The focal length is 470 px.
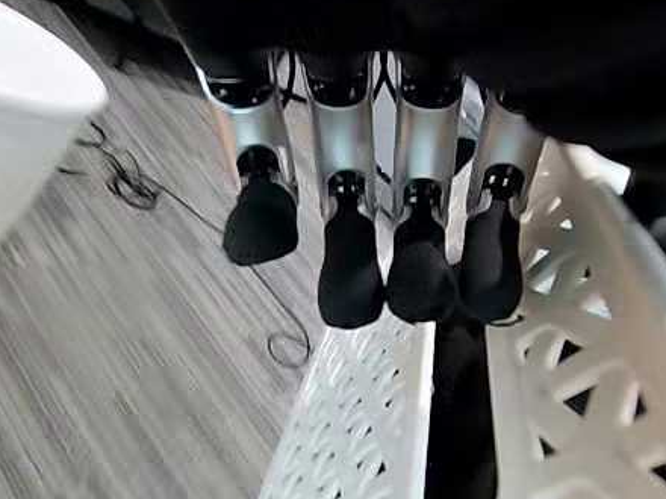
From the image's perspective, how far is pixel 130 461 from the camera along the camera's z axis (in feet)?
2.73

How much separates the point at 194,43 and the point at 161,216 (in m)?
1.34

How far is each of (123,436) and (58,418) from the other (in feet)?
0.34

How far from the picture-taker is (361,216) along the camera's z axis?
119mm

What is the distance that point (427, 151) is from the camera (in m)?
0.11

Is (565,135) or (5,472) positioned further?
(5,472)

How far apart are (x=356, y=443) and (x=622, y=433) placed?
0.13 m

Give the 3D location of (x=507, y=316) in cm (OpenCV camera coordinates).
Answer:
(3.9, 1.5, 10.2)

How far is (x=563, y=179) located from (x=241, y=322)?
114.9 cm

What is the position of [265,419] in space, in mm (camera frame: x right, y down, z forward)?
(-143, 366, 1024)

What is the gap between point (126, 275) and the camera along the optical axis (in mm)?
1118

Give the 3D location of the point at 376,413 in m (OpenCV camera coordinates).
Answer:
(0.017, 0.067, 0.188)

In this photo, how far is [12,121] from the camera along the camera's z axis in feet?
2.68

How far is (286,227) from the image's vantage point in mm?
116

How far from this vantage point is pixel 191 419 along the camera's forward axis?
0.94 metres

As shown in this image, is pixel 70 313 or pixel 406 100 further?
pixel 70 313

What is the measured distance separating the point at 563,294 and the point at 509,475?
0.04m

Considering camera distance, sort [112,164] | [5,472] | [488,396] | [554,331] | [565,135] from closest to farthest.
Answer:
[565,135]
[554,331]
[488,396]
[5,472]
[112,164]

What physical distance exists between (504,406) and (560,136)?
0.07 m

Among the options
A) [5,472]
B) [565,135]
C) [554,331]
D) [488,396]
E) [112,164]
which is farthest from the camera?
[112,164]

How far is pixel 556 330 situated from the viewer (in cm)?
9.7

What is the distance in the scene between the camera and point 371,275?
0.12 m
